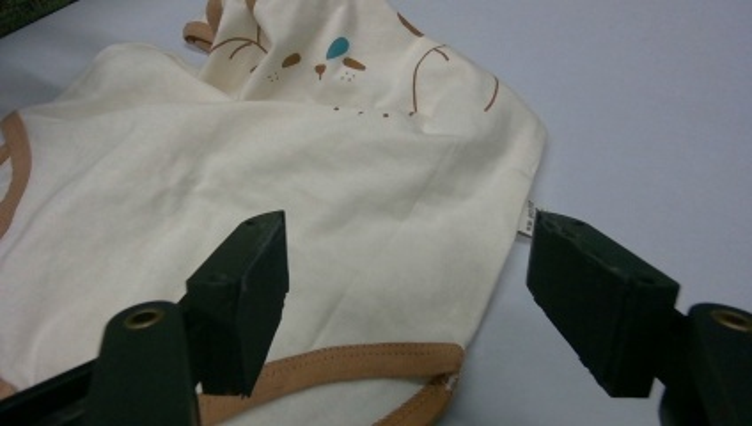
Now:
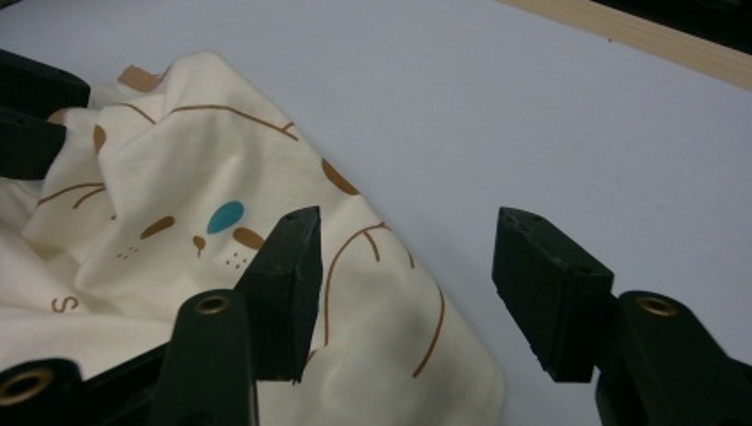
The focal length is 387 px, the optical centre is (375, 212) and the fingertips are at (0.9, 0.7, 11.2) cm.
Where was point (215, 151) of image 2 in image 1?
[328, 4]
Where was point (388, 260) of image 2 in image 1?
[454, 59]
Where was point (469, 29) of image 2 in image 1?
out of view
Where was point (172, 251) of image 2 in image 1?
[299, 82]
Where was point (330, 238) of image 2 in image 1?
[408, 60]
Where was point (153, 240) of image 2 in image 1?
[287, 71]
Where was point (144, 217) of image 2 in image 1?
[289, 47]
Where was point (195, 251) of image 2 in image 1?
[317, 76]
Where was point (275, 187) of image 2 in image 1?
[368, 31]
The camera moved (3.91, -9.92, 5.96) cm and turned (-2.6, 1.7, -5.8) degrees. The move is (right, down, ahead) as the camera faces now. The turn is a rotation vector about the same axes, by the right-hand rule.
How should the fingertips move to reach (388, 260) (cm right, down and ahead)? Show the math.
Match in image 1: (454, 59)
Lens distortion: small
Without the rotation = (454, 59) rotated by (2.6, -1.7, 5.8) degrees = (460, 48)
Shift in y = 48 - 260 = -212 px
Pixels from centre = 48 - 212 = -164 px
Depth = (focal length · move down - pixels from centre · move ahead) / shift = (387 · (-9.92) - (-164) · 5.96) / (-212) = (-3839.04 - (-977.44)) / (-212) = -2861.6 / (-212) = 13.5 cm
Right of the camera = (x - centre x) · depth / focal length = (388 - 375) · 13.5 / 387 = 0.5 cm
Down from the camera = (y - centre y) · depth / focal length = (260 - 212) · 13.5 / 387 = 1.7 cm
Offset = (right, down, depth) - fingertips = (0.5, 1.7, 13.5) - (0.9, 0.7, 11.2) = (-0.4, 1.0, 2.3) cm
Between the fingers? no
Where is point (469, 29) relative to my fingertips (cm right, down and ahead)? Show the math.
Match in image 1: out of view, so can't triangulate
Depth by eye ≈ 26.6 cm
Right of the camera = (x - centre x) · depth / focal length = (469 - 375) · 26.6 / 387 = 6.5 cm
Down from the camera = (y - centre y) · depth / focal length = (29 - 212) · 26.6 / 387 = -12.6 cm
Offset = (right, down, depth) - fingertips = (6.5, -12.6, 26.6) - (0.9, 0.7, 11.2) = (5.6, -13.3, 15.4) cm
Between the fingers? no
